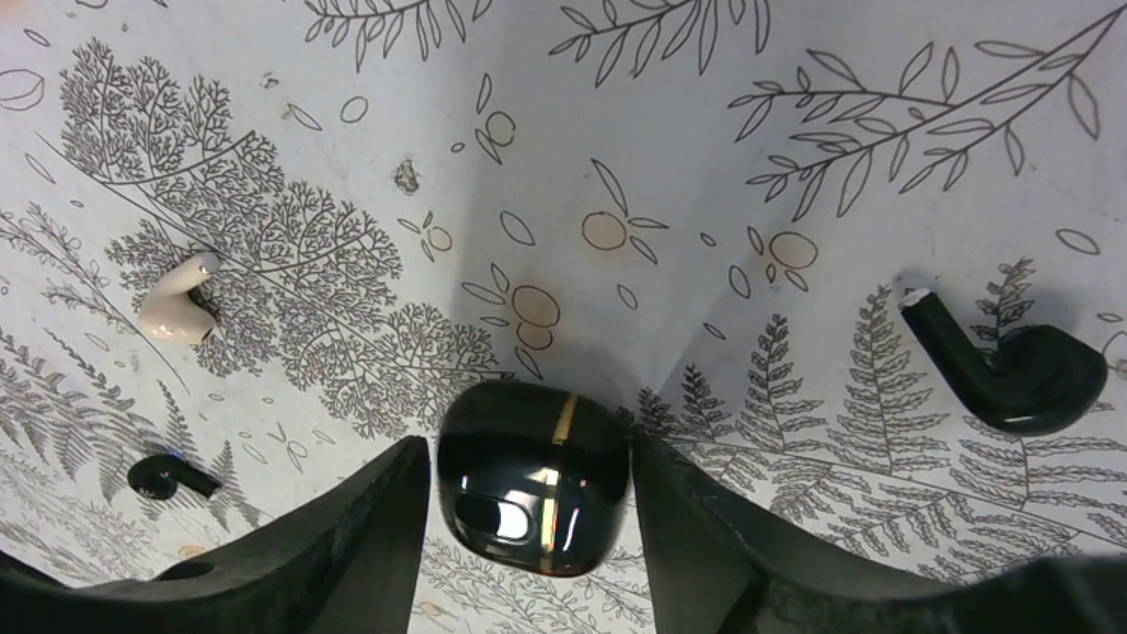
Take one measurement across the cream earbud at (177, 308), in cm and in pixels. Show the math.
True span ≈ 2.1 cm
Endpoints: (175, 341), (180, 264)
Span in the image = √((180 − 175)² + (341 − 264)²) = 77 px
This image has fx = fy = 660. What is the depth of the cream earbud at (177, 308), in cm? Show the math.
Depth = focal length × true span / span in the image = 660 × 2.1 / 77 = 18.0 cm
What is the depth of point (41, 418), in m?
0.25
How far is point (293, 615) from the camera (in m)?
0.07
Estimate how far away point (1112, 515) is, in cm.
12.3
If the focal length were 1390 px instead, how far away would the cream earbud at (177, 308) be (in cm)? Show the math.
Depth = focal length × true span / span in the image = 1390 × 2.1 / 77 = 37.9 cm
